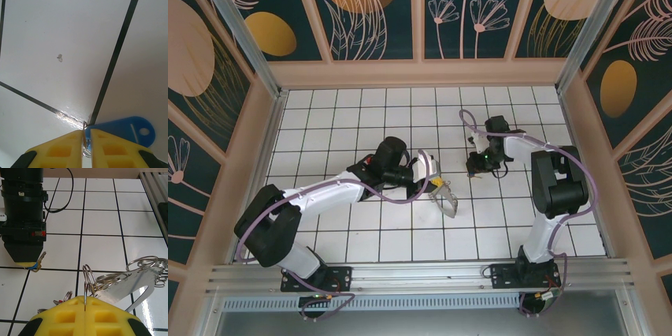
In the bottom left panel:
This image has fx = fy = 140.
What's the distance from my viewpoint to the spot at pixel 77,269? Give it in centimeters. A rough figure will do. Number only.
28

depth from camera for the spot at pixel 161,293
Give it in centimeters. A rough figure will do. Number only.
25

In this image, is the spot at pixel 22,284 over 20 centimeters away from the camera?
yes

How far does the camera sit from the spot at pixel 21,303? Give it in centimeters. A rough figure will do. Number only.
24

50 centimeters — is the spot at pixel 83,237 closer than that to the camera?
yes

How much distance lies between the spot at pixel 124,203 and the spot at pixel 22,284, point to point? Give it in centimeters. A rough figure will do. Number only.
35

